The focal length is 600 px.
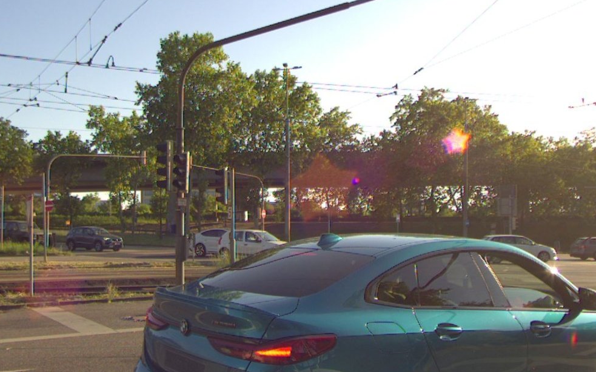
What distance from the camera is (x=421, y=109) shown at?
237ft

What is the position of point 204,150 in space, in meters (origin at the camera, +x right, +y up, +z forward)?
(-8.18, 2.97, 51.92)

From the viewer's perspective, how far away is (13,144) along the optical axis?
237 feet

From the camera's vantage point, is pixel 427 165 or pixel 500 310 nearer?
pixel 500 310

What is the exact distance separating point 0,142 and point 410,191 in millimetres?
51307

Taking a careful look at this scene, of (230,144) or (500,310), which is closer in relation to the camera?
(500,310)

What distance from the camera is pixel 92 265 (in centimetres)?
2124

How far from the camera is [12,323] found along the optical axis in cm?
838

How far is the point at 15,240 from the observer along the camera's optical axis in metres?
31.8

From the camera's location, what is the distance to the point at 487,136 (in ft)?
237

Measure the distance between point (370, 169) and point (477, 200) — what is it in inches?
513

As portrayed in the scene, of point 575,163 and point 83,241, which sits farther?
point 575,163

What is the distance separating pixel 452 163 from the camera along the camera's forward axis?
70.8 metres

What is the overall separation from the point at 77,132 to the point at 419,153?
1507 inches

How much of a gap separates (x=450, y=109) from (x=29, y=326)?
72.8 meters

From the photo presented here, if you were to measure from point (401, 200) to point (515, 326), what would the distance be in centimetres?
7033

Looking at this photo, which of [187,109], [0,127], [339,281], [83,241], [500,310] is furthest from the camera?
[0,127]

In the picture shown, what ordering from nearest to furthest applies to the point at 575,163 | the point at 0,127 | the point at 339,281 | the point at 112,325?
1. the point at 339,281
2. the point at 112,325
3. the point at 0,127
4. the point at 575,163

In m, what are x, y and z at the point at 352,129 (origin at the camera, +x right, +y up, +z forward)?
(6.96, 6.91, 80.16)

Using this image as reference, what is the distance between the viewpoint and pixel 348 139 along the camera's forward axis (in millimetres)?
79427

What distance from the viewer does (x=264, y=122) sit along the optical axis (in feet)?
183

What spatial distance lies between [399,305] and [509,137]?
7595 cm

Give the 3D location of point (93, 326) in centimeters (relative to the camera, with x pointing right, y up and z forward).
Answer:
(-288, -191, 807)
